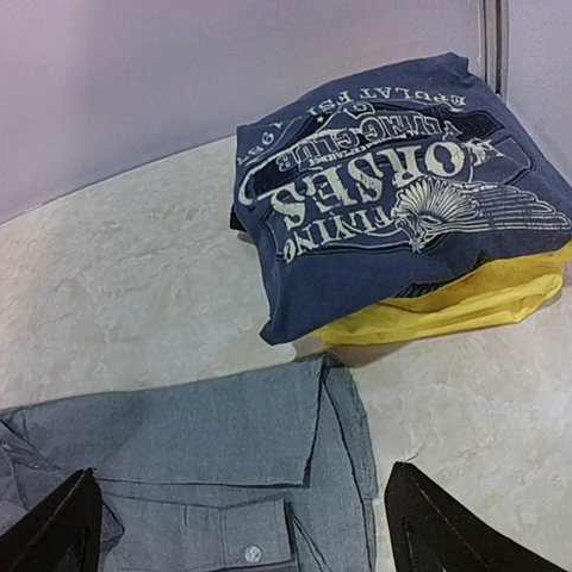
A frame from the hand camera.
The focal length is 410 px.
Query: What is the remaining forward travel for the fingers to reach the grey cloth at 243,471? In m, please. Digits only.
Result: 0.138
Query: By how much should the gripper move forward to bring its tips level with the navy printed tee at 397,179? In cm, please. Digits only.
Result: 23.6
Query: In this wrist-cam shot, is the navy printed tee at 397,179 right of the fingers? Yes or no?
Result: Yes.
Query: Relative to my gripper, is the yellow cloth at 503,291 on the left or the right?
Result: right
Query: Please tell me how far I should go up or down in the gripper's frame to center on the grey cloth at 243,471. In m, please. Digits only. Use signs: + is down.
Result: 0.161
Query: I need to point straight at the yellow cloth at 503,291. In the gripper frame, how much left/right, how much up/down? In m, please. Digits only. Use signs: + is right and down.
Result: 0.212, 0.035
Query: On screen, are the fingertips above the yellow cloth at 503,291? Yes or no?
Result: No.
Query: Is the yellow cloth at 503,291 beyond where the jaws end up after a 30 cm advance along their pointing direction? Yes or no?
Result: No.
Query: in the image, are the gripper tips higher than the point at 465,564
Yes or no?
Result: Yes.
